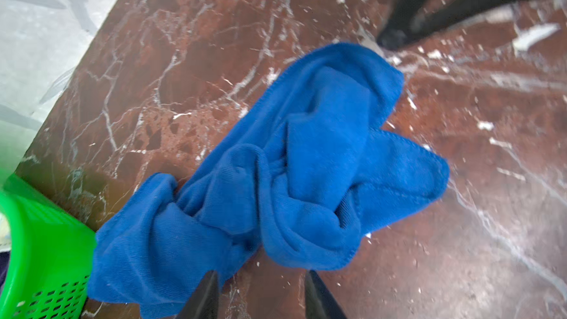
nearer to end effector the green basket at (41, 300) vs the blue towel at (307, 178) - The blue towel
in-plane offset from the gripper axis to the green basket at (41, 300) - Left 20.9 cm, then down 11.7 cm
